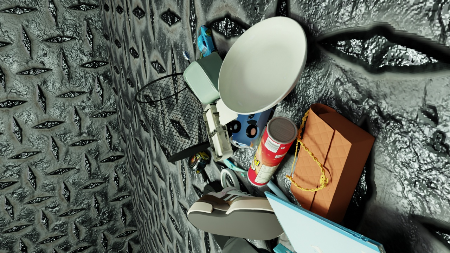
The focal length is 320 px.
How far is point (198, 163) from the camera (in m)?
1.000
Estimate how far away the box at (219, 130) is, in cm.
80.5
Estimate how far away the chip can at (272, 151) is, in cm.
60.6
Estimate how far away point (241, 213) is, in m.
0.715
